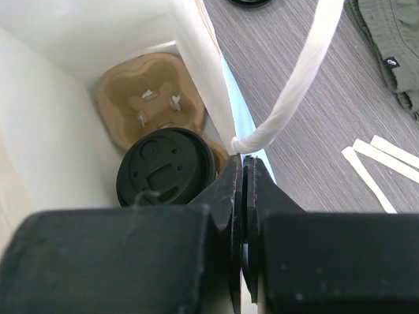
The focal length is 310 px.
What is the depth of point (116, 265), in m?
0.03
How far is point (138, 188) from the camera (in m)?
0.28
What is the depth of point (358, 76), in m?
0.42
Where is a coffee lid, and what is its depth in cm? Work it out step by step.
Pixel: (165, 168)
Edges: (120, 167), (215, 165)
Size in pixels = √((215 − 120)² + (167 − 165)²) = 95 px
Physical size ≈ 8.8 cm
Distance = focal length × physical size ÷ size in pixels = 310 × 8.8 ÷ 95 = 28.7 cm
